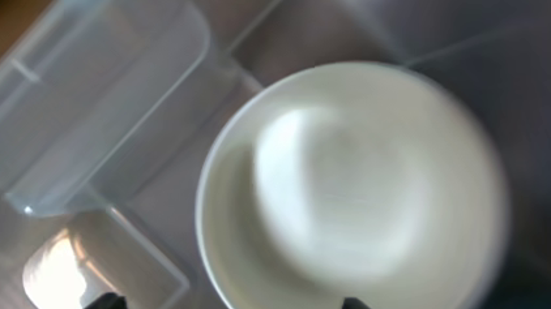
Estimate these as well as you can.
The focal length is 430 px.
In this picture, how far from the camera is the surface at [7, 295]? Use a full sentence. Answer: The surface at [7, 295] lies at roughly 225mm from the camera.
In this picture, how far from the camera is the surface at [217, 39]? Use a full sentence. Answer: The surface at [217, 39] lies at roughly 234mm from the camera.
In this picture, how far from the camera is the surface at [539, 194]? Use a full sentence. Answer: The surface at [539, 194] lies at roughly 254mm from the camera.
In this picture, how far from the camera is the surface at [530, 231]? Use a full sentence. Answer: The surface at [530, 231] lies at roughly 253mm from the camera.
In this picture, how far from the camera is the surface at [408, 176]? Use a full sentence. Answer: The surface at [408, 176] lies at roughly 206mm from the camera.
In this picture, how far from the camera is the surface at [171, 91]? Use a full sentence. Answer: The surface at [171, 91] lies at roughly 232mm from the camera.
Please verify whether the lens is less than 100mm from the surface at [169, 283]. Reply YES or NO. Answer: NO
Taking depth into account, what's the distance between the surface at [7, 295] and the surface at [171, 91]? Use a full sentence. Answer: The straight-line distance between the surface at [7, 295] and the surface at [171, 91] is 152mm.
